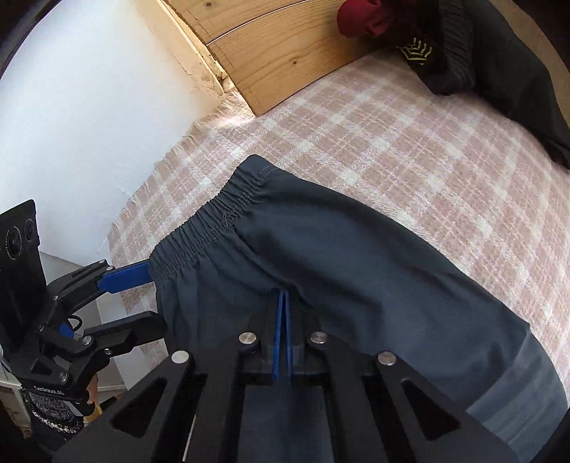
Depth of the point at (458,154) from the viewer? 11.2 centimeters
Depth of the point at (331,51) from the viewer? 15.7 centimeters
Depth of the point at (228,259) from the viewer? 12.9 centimeters
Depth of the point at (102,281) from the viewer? 12.2 centimeters
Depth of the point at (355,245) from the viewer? 11.2 centimeters
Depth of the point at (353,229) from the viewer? 11.4 centimeters
